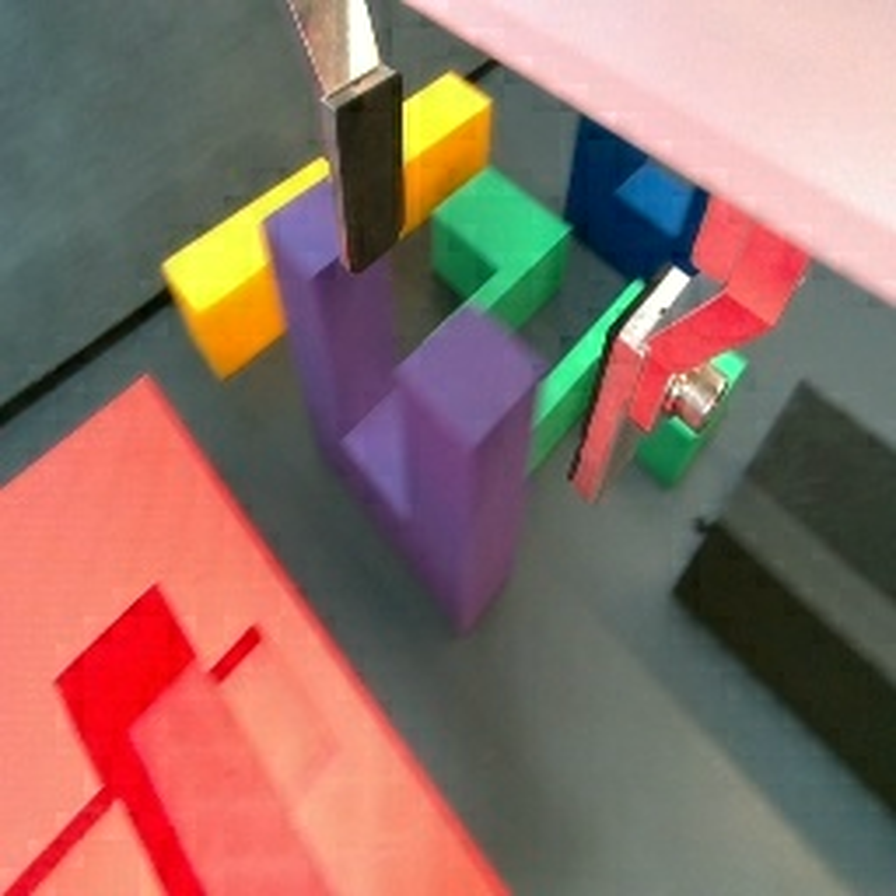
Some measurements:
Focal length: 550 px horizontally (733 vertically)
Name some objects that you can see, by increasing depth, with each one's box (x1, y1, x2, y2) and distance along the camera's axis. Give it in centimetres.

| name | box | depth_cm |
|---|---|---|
| purple U-shaped block | [266, 182, 542, 630] | 15.7 |
| red box | [0, 382, 508, 896] | 20.2 |
| black block | [676, 385, 896, 808] | 22.7 |
| green block | [528, 280, 644, 472] | 24.1 |
| green block | [637, 354, 749, 486] | 24.5 |
| yellow block | [161, 74, 490, 378] | 26.1 |
| green block | [430, 168, 570, 329] | 28.2 |
| blue block | [567, 119, 707, 280] | 29.0 |

